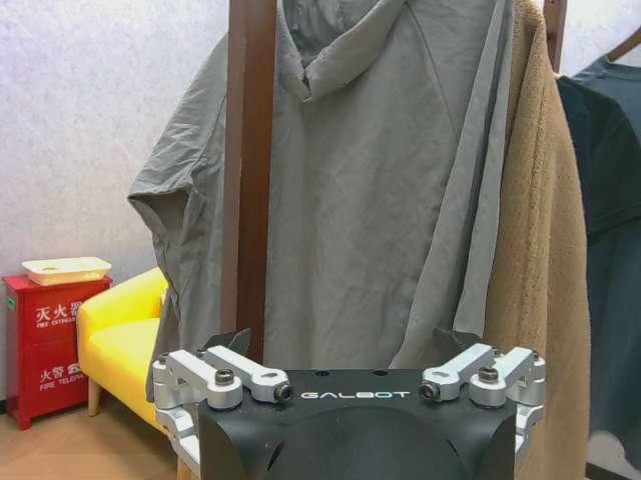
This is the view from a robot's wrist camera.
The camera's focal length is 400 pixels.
If you stretched a string from the point at 355,82 straight to the point at 435,312, how long would it be? In m, please. Leave out the unit.

0.23

Is the point at 448,225 less than 0.1 m away from where the picture was taken? (yes/no)

No.

Tell me by how much the point at 79,300 is farther from the camera than the point at 355,82. In m, please. Leave out the unit.

1.13

I'm trying to tell which is farther from the camera, the point at 435,312 or the point at 147,455.

point at 147,455

Please tell me the depth of the point at 20,402 as seen from the camera. In m, please. Leave out the unit.

1.39

Give me the range from the camera to the point at 23,388. In m, please. Leave out the unit.

1.38

Between the point at 448,225 and the point at 23,388, how far is it? In m, please. Leave out the unit.

1.66

